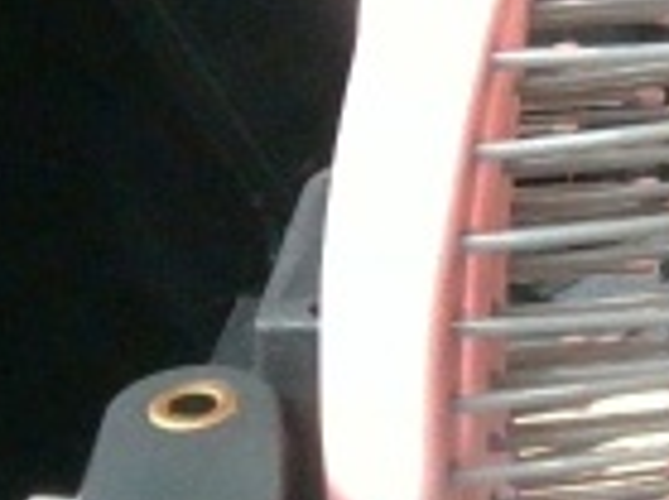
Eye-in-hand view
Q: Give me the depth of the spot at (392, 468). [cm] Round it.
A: 7 cm.
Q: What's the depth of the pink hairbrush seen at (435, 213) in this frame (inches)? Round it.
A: 3 in.
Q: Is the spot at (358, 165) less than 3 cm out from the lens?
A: No.
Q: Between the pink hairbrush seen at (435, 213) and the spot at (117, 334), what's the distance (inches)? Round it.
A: 55 in.
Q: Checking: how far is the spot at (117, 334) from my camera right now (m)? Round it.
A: 1.42 m.
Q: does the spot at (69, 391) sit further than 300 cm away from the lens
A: No.
